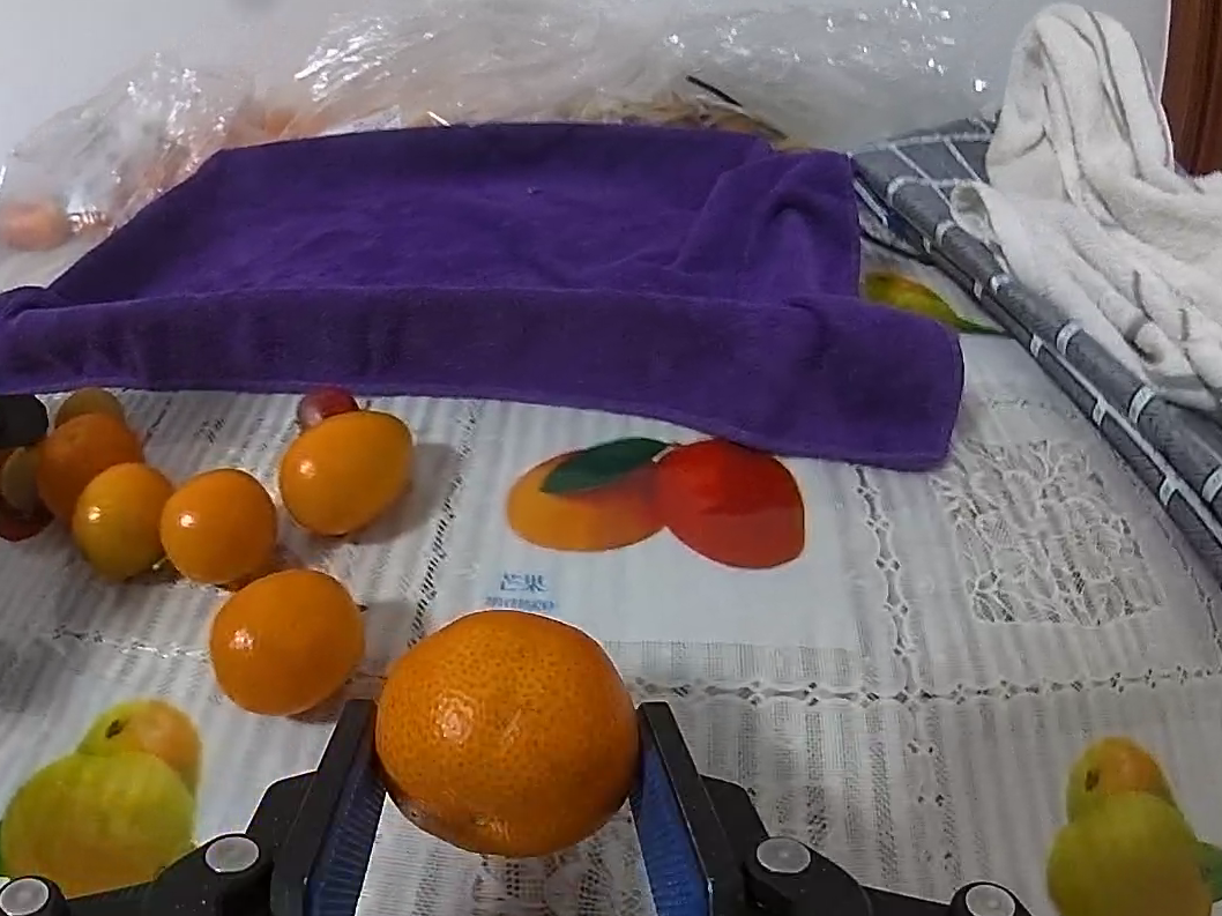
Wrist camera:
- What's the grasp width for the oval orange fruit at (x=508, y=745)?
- around 1.6 inches
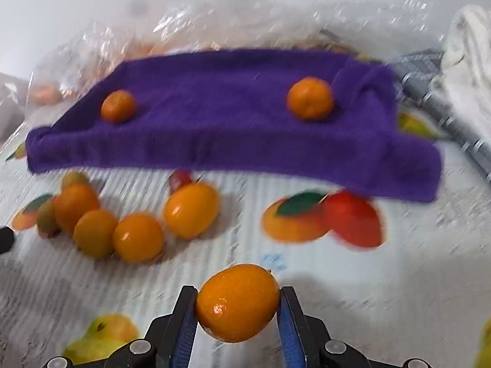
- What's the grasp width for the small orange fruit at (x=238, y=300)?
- around 1.4 inches
